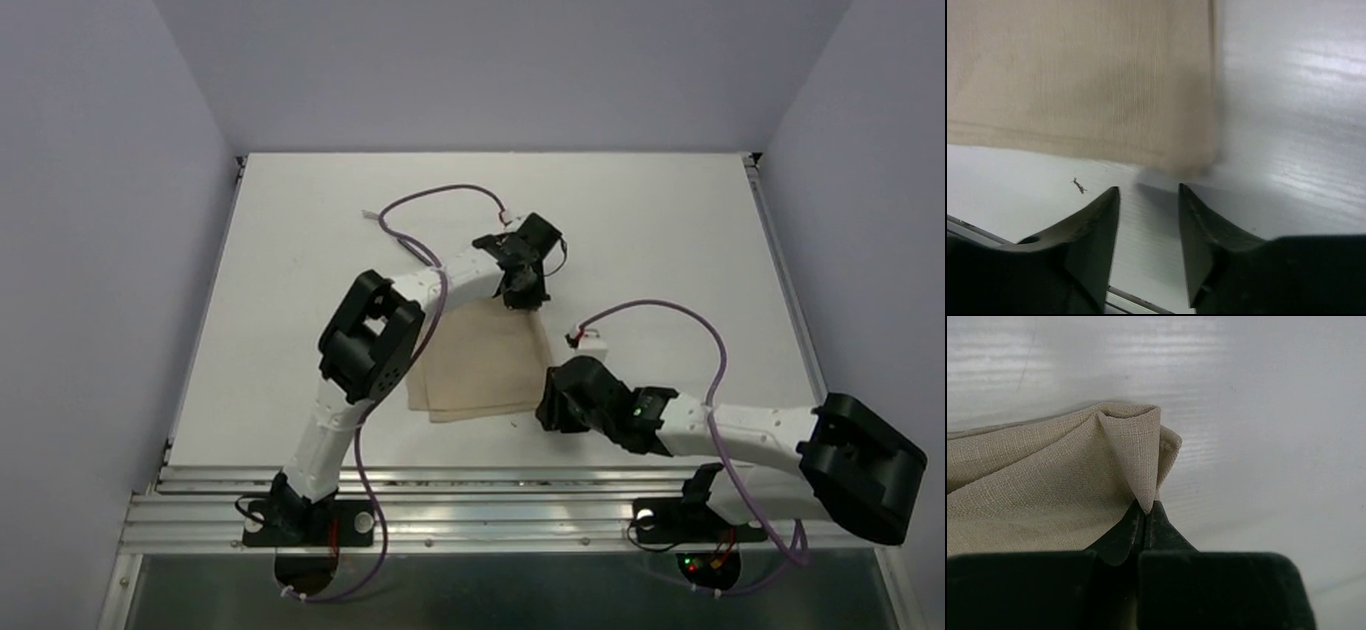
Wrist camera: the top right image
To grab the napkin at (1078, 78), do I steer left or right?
left
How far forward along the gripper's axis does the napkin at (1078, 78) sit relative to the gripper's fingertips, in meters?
~0.058 m
